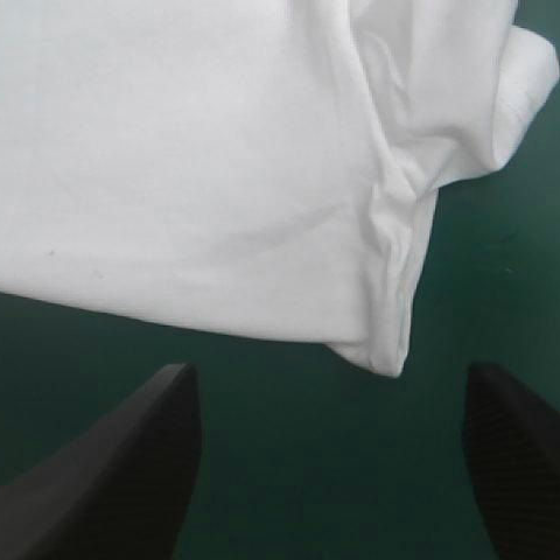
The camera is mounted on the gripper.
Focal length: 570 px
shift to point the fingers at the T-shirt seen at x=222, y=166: Left by 4 centimeters / up by 3 centimeters
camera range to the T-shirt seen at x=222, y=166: 21 centimeters
